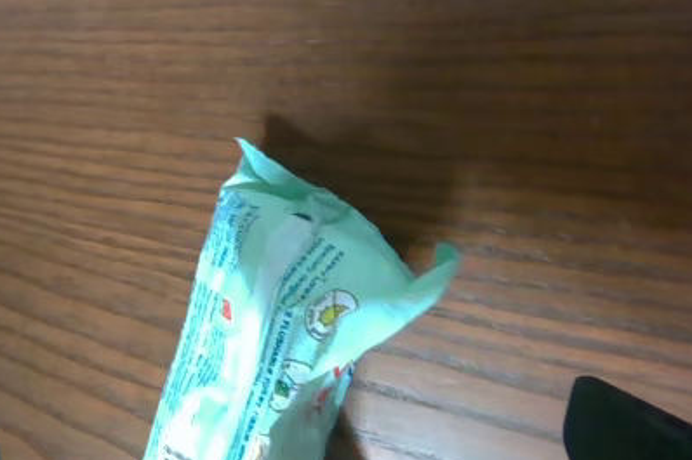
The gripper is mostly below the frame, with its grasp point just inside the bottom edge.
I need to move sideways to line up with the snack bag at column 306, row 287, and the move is 1.0cm to the right.
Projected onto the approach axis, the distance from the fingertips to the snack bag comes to 4.1cm.
